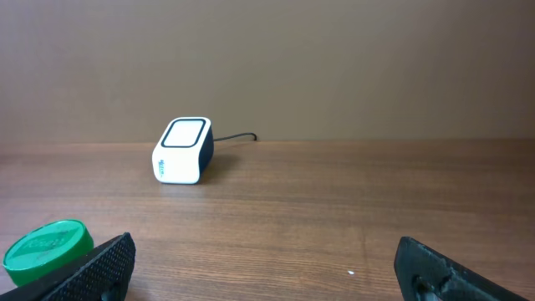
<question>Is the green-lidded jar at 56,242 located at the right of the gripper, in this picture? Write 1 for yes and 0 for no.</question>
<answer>0</answer>
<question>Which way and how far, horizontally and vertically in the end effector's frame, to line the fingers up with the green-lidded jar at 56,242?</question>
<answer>left 19.7 cm and down 11.3 cm</answer>
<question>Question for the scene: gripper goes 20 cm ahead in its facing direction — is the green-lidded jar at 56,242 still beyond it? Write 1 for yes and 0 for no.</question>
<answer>0</answer>
